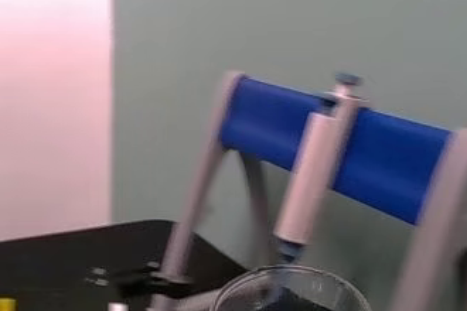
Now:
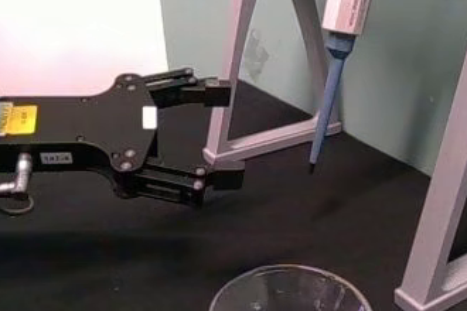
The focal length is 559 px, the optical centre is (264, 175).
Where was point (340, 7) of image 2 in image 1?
[294, 221]
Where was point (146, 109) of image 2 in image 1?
[112, 306]
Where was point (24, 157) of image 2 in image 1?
out of view
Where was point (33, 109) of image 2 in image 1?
[10, 304]
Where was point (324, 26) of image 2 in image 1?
[279, 234]
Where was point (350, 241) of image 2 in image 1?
out of view
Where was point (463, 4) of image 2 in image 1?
hidden
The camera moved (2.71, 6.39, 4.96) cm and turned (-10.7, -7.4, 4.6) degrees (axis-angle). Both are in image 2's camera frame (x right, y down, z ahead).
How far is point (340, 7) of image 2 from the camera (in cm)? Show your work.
Same point in image 1: (294, 221)
Lens distortion: small
Without the rotation = (294, 221) rotated by (10.7, 7.4, -4.6) degrees = (367, 111)
Shift in y = 111 - 7 = 104 px
Pixels from centre = 111 - 175 = -64 px
Depth = (focal length * move down - pixels from centre * move ahead) / shift = (559 * 6.39 - (-64) * 4.96) / 104 = (3572.01 - (-317.44)) / 104 = 3889.45 / 104 = 37.4 cm
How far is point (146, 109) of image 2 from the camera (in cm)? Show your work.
Same point in image 1: (112, 306)
Lens distortion: small
Without the rotation = (112, 306) rotated by (10.7, 7.4, -4.6) degrees = (197, 206)
Shift in y = 206 - 109 = 97 px
Pixels from centre = 206 - 175 = 31 px
Depth = (focal length * move down - pixels from centre * move ahead) / shift = (559 * 6.39 - 31 * 4.96) / 97 = (3572.01 - 153.76) / 97 = 3418.25 / 97 = 35.2 cm
